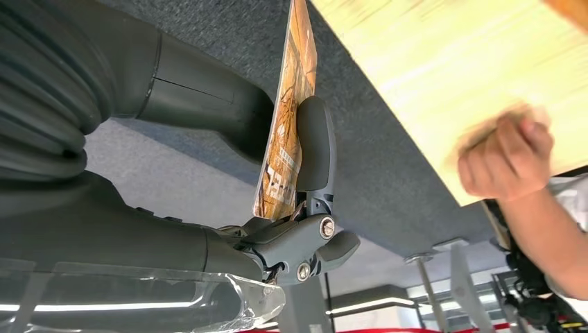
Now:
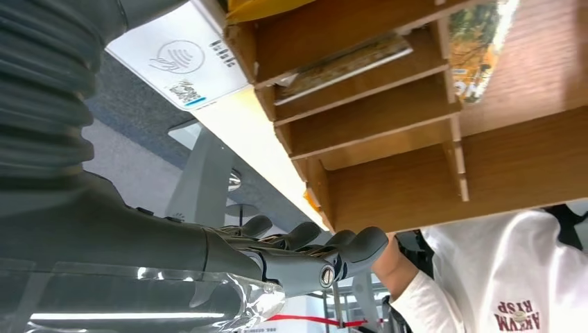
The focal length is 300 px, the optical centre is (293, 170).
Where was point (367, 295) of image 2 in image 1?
[471, 300]
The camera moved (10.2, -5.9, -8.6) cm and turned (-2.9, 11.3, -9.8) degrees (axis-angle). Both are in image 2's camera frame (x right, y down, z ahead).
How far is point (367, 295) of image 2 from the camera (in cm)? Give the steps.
Match in image 1: (471, 300)
Lens distortion: small
Without the rotation = (471, 300) rotated by (2.9, -11.3, 9.8) degrees = (376, 293)
Parallax in x = 376 - 367 = 9 px, too small to triangulate
Depth ≈ 331.5 cm
